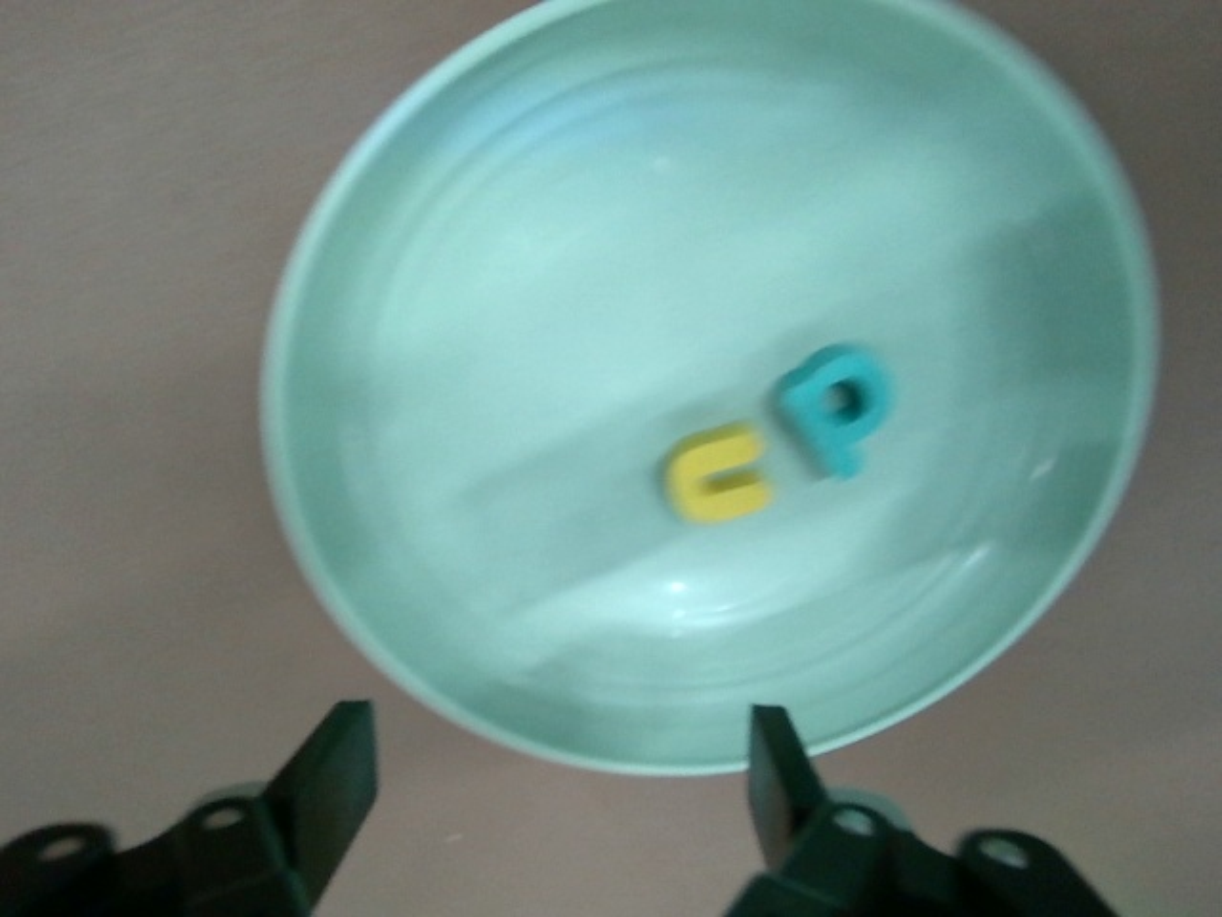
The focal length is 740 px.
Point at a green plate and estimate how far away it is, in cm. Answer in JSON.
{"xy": [478, 289], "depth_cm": 16.9}
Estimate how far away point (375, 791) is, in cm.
15.3
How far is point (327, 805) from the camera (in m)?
0.127
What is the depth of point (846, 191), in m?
0.162
